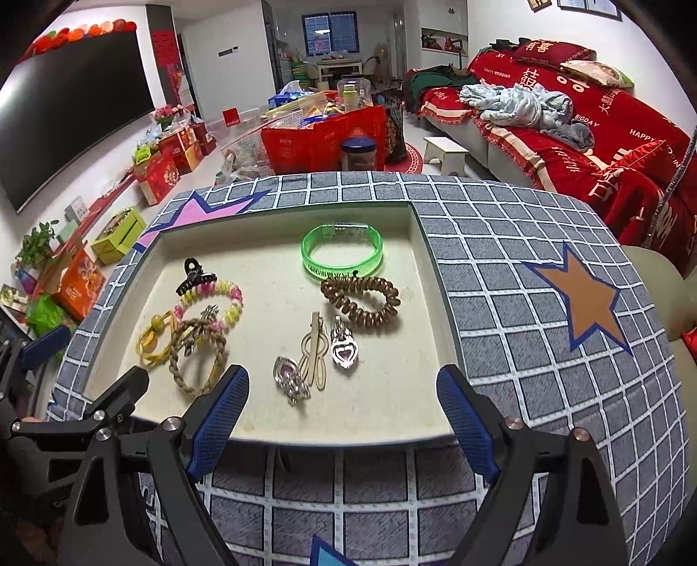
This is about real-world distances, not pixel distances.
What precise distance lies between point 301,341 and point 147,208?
7.313 feet

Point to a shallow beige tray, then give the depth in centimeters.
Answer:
(384, 414), 15.5 centimeters

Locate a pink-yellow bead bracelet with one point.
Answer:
[214,301]

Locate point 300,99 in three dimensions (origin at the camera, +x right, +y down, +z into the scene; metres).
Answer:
(-0.144, -0.704, 0.754)

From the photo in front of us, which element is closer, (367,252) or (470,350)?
(470,350)

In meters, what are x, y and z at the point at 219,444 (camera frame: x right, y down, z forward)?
(-0.042, 0.051, 0.076)

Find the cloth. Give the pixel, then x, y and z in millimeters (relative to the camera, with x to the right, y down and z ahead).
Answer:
[545,348], at (166, 42, 169)

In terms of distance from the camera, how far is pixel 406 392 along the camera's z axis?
163mm

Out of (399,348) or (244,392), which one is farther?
(399,348)

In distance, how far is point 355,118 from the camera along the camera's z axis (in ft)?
1.98

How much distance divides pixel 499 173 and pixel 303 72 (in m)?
5.19

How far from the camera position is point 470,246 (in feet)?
0.81

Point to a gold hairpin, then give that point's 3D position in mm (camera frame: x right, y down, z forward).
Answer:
(315, 357), at (-18, 41, 181)

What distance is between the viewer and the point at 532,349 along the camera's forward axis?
6.72 inches

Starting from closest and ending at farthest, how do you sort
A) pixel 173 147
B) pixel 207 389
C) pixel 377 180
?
1. pixel 207 389
2. pixel 377 180
3. pixel 173 147

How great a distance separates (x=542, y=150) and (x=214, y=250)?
3.975 ft

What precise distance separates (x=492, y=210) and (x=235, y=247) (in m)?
0.31

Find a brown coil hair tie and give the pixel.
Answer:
[362,304]

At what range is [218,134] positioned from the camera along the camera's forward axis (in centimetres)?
68.1

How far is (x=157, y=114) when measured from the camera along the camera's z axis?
1.83 meters

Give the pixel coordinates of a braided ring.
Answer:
[198, 357]

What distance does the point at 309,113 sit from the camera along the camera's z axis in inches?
31.23

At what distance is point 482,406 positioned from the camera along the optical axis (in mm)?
78
